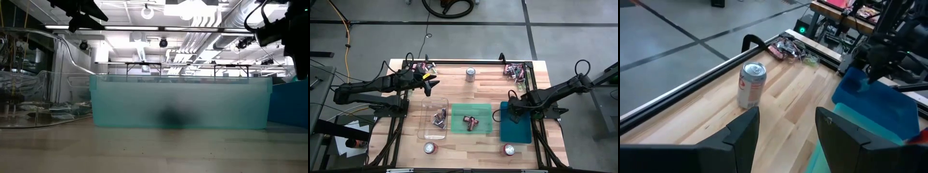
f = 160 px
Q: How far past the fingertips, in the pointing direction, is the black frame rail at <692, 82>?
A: About 12 in
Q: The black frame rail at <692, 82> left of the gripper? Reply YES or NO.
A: YES
